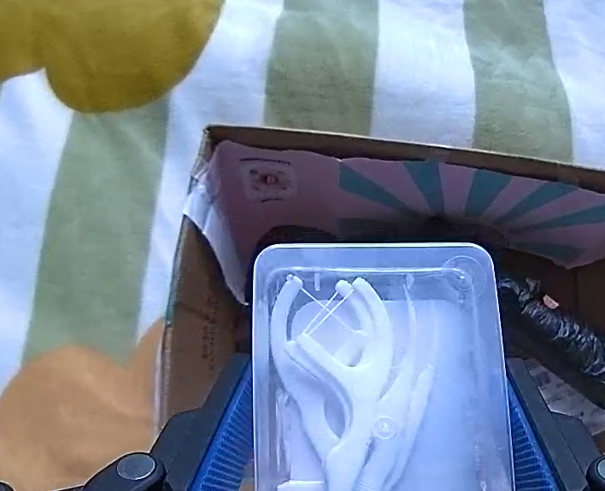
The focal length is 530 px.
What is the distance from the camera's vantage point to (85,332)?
0.316m

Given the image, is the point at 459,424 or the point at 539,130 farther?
the point at 539,130

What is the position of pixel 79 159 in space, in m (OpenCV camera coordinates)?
(-0.163, -0.061, 0.353)

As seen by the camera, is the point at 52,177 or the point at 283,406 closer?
the point at 283,406

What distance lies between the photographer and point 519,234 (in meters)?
0.288

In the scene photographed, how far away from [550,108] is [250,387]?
1.061 ft

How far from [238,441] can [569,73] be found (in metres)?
0.379

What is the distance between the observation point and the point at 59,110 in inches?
14.40

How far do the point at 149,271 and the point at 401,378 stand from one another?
24.7 centimetres

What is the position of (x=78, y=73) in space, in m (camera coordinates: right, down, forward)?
(-0.181, -0.134, 0.375)

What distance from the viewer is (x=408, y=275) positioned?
0.122 m

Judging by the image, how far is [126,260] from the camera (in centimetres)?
33.0

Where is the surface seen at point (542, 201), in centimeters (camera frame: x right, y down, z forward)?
(12.5, -2.3, 25.5)

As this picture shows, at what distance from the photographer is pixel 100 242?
334 millimetres

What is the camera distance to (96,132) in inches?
14.13

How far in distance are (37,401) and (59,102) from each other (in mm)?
219

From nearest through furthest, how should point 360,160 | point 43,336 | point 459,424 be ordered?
1. point 459,424
2. point 360,160
3. point 43,336

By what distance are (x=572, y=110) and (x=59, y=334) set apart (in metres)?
0.390

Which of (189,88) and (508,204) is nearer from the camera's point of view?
(508,204)

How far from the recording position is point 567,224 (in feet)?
0.889

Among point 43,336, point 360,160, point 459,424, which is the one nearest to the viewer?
point 459,424

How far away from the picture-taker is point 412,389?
0.110 meters

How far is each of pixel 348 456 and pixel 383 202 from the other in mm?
195
